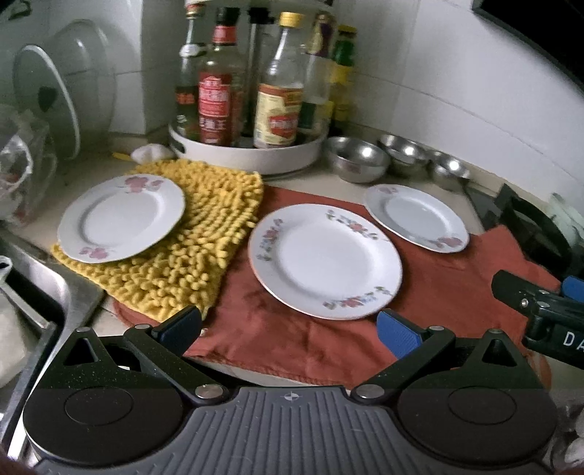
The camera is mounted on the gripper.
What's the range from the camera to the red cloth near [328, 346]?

23.0 cm.

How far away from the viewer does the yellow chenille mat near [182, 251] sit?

27.2 cm.

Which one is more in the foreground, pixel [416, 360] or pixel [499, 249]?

Pixel [416, 360].

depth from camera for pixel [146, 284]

22.8 cm.

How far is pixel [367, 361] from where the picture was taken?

22.5 cm.

